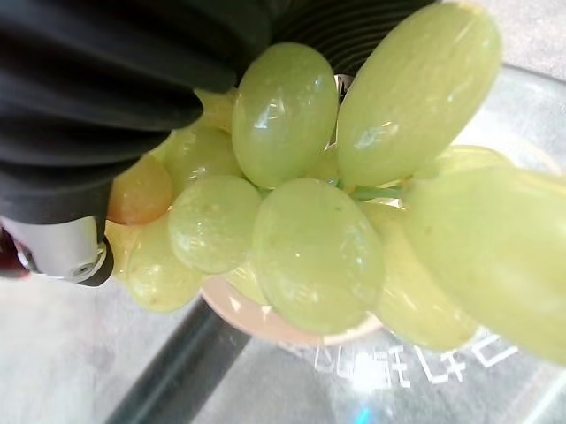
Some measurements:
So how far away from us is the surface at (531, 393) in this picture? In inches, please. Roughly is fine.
6 in
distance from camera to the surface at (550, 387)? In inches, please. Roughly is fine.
6 in
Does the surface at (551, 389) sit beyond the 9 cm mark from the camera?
Yes
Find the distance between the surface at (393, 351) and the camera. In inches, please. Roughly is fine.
7 in
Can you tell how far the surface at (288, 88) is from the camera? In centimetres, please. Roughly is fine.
7 cm
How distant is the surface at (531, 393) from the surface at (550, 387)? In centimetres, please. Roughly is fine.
1 cm
